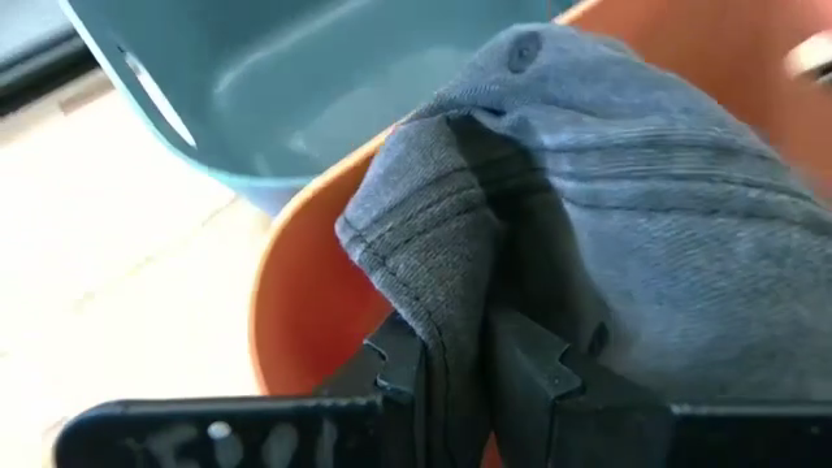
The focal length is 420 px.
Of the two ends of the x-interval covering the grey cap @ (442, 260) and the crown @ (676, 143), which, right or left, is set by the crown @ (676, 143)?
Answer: Right.
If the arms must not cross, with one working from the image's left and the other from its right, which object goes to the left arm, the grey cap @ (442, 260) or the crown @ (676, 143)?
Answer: The grey cap.
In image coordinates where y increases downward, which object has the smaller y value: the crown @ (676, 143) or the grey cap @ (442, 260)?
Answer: The crown.
